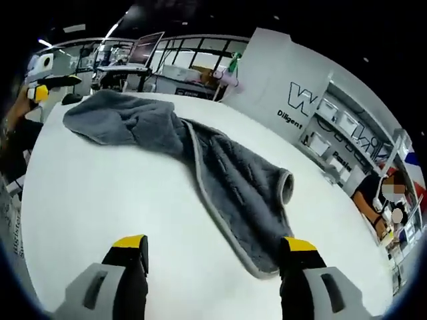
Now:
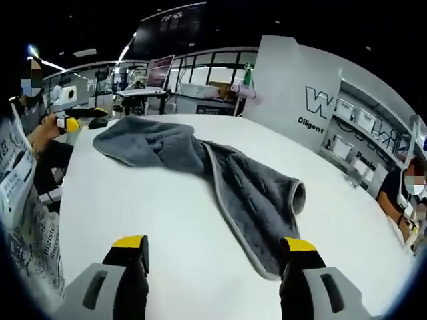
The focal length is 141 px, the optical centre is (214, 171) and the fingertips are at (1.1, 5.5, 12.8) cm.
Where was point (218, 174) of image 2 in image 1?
[200, 157]
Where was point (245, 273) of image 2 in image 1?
[235, 270]
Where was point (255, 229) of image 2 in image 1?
[242, 221]
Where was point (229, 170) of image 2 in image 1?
[212, 153]
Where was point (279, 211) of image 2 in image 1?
[267, 202]
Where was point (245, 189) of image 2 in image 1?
[230, 176]
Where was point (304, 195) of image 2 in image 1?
[292, 186]
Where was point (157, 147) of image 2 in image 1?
[130, 122]
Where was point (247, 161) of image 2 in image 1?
[234, 144]
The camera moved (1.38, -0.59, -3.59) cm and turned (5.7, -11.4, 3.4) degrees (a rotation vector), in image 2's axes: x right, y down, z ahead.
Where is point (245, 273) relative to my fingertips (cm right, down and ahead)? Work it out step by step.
In image 1: (235, 270)
Lens distortion: large, but it has little effect on this depth
Without the rotation = (235, 270) rotated by (-5.7, 11.4, -3.4) degrees = (275, 297)
Disparity in x = 275 - 245 = 30 px
Pixels from centre = 275 - 214 = 61 px
Depth = (focal length × move right - pixels from centre × move ahead) / disparity = (141 × 1.38 - 61 × (-3.59)) / 30 = (194.58 - (-218.99)) / 30 = 413.57 / 30 = 13.8 cm
Right of the camera ≈ 3.9 cm
Down from the camera ≈ 12.7 cm
From the fingertips = (right, down, depth) - fingertips = (3.9, 12.7, 13.8) - (1.1, 5.5, 12.8) = (2.8, 7.2, 1.0) cm
Between the fingers? no
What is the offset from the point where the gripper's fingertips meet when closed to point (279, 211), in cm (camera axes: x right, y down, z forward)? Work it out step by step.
In image 1: (267, 202)
Lens distortion: too large to triangulate
Depth ≈ 21.7 cm
Right of the camera ≈ 11.1 cm
Down from the camera ≈ 6.9 cm
From the fingertips = (right, down, depth) - fingertips = (11.1, 6.9, 21.7) - (1.1, 5.5, 12.8) = (10.0, 1.4, 8.9) cm
Between the fingers? no
